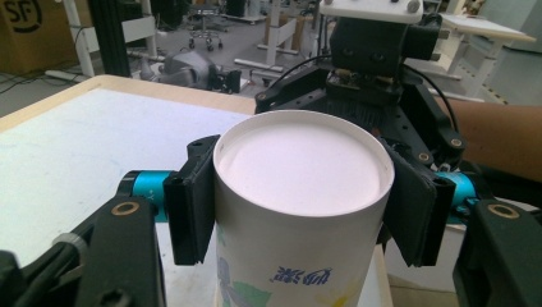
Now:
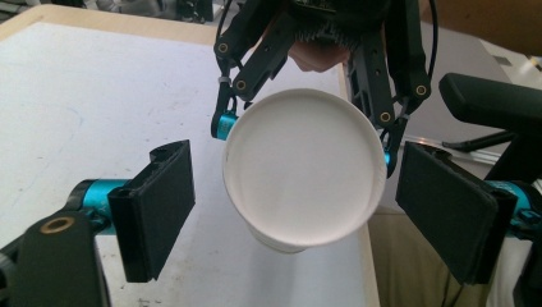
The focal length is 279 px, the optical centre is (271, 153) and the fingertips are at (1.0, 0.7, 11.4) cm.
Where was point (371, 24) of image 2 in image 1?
[389, 101]
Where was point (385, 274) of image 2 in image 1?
out of view
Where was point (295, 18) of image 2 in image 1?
[324, 94]
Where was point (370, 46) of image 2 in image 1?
[392, 114]
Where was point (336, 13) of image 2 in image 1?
[360, 90]
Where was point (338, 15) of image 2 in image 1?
[360, 94]
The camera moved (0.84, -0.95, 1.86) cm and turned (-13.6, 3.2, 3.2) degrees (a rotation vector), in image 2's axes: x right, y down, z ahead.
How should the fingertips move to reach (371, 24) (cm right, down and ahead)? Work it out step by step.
In image 1: (389, 101)
Lens distortion: small
With the camera's turn undone = (389, 101) rotated by (13.6, -3.2, -3.2) degrees = (374, 23)
Shift in x = 374 − 371 = 3 px, too small to triangulate
Estimated depth ≈ 14.2 cm
Right of the camera = (x − centre x) × depth / focal length = (371 − 271) × 14.2 / 279 = 5.1 cm
Down from the camera = (y − centre y) × depth / focal length = (24 − 153) × 14.2 / 279 = -6.6 cm
From the fingertips = (right, down, depth) − fingertips = (5.1, -6.6, 14.2) − (1.0, 0.7, 11.4) = (4.1, -7.3, 2.8) cm
Between the fingers? no
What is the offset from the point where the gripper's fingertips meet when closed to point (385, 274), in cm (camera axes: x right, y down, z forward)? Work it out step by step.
In image 1: out of view, so can't triangulate
Estimated depth ≈ 31.5 cm
Right of the camera ≈ 13.0 cm
Down from the camera ≈ 13.8 cm
From the fingertips = (right, down, depth) − fingertips = (13.0, 13.8, 31.5) − (1.0, 0.7, 11.4) = (12.0, 13.1, 20.1) cm
Between the fingers? no
